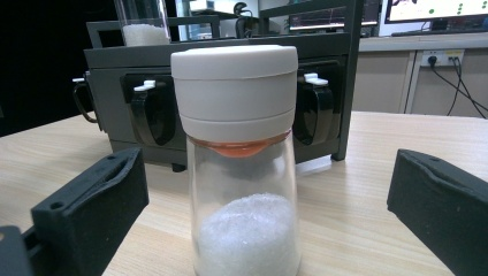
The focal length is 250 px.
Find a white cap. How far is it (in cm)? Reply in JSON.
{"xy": [236, 81], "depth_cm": 9.8}
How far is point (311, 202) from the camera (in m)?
0.23
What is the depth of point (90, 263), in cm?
6.3
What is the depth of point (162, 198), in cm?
25.1
